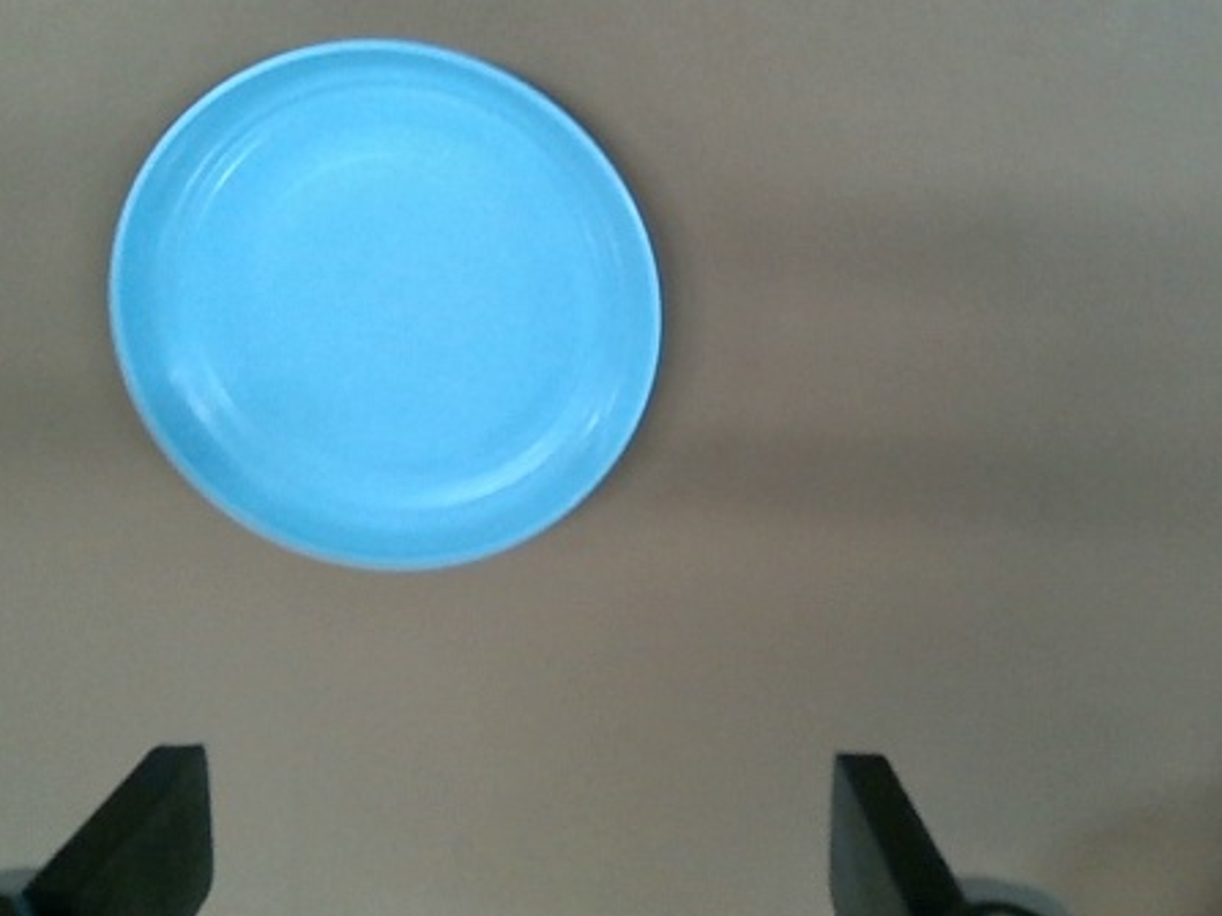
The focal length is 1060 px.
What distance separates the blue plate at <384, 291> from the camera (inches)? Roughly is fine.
approximately 16 inches
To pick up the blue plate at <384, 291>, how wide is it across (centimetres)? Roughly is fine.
approximately 20 centimetres
